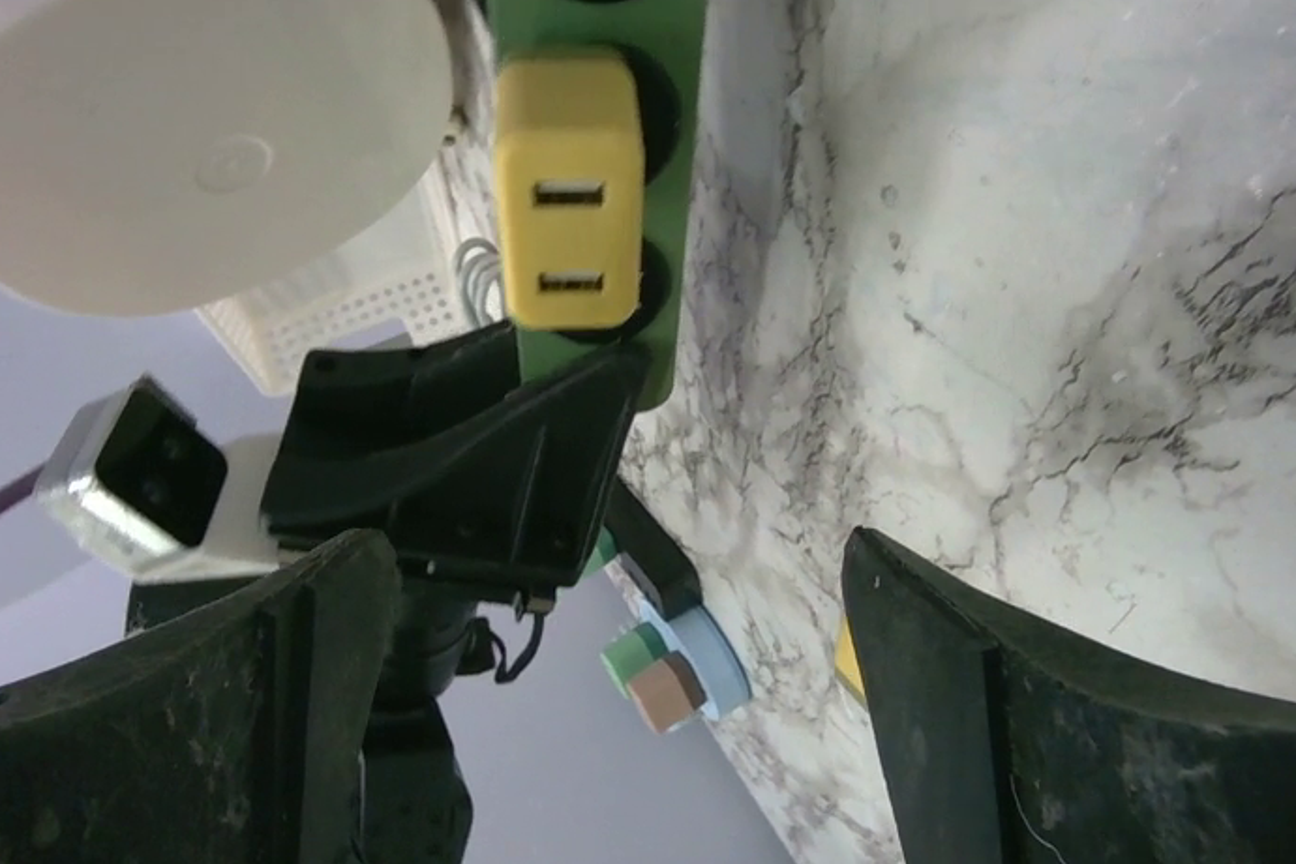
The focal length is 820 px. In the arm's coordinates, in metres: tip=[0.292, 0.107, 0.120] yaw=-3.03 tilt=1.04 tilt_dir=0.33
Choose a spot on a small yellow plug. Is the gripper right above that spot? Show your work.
Small yellow plug: pixel (571, 141)
Spot straight below the gripper: (1044, 302)
Error right in the image ≈ -0.050 m
Error up in the image ≈ 0.045 m
Image right, in the arm's axes = (cos(yaw), sin(yaw)) = (cos(-3.03), sin(-3.03)) = (-0.994, -0.111)
Image up, in the arm's axes = (-sin(yaw), cos(yaw)) = (0.111, -0.994)
Move = error right × image right + error up × image up = -0.050 × (-0.994, -0.111) + 0.045 × (0.111, -0.994) = (0.055, -0.039) m
Target = tip + move = (0.292, 0.107) + (0.055, -0.039) = (0.347, 0.068) m
Length of the move = √(0.055² + (-0.039)²) = 0.067 m
Lined up (within 0.02 m)? 0.067 ≥ 0.02, so no
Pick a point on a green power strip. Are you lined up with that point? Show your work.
Green power strip: pixel (664, 25)
Spot straight below the gripper: (1044, 302)
Error right in the image ≈ -0.082 m
Error up in the image ≈ 0.034 m
Image right, in the arm's axes = (cos(yaw), sin(yaw)) = (cos(-3.03), sin(-3.03)) = (-0.994, -0.111)
Image up, in the arm's axes = (-sin(yaw), cos(yaw)) = (0.111, -0.994)
Move = error right × image right + error up × image up = -0.082 × (-0.994, -0.111) + 0.034 × (0.111, -0.994) = (0.085, -0.025) m
Target = tip + move = (0.292, 0.107) + (0.085, -0.025) = (0.377, 0.082) m
Length of the move = √(0.085² + (-0.025)²) = 0.089 m
Lined up (within 0.02 m)? 0.089 ≥ 0.02, so no
